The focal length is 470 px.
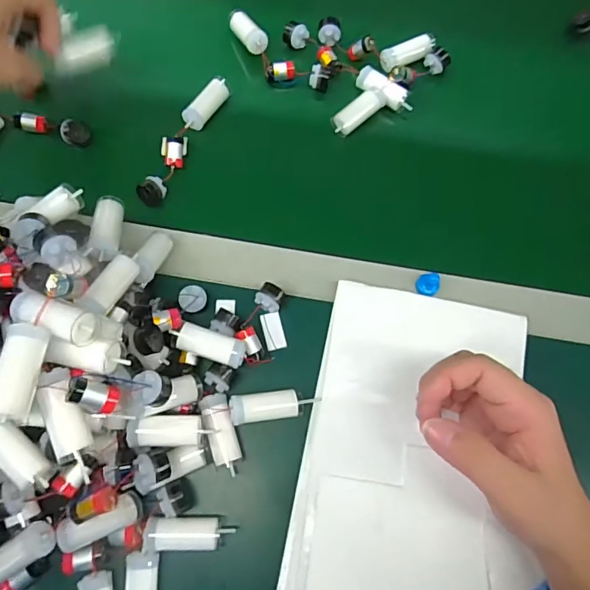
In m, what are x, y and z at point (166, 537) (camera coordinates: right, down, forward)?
(-0.085, 0.160, 0.310)

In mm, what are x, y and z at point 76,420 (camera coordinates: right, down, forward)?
(-123, 71, 264)

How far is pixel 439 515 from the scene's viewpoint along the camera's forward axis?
13.06 inches

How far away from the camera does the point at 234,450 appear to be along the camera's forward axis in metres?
0.333

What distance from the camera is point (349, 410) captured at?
355 mm

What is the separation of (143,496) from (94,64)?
0.365 m

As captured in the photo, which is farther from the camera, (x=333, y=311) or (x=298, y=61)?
(x=298, y=61)

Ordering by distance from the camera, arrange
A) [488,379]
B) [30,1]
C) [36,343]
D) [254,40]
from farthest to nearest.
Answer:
1. [254,40]
2. [30,1]
3. [488,379]
4. [36,343]

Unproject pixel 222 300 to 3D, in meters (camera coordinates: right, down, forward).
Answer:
(-0.060, 0.005, 0.382)

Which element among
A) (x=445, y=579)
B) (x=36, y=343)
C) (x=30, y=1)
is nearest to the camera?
(x=36, y=343)

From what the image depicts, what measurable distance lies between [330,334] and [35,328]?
205 mm

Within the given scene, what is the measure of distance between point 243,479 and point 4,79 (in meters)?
0.343

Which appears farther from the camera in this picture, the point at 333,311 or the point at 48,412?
the point at 333,311

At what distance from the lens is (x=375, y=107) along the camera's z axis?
43.9 centimetres

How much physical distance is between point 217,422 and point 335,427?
8.7 centimetres

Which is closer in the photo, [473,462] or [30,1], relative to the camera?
[473,462]

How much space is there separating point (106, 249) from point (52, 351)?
9.7 centimetres

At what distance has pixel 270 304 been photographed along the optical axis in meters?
0.366

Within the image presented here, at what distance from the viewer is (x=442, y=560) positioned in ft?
1.066

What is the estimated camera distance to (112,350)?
277mm

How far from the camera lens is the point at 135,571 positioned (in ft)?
1.005

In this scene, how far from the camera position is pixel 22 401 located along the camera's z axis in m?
0.243

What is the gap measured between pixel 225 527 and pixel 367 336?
0.569 ft
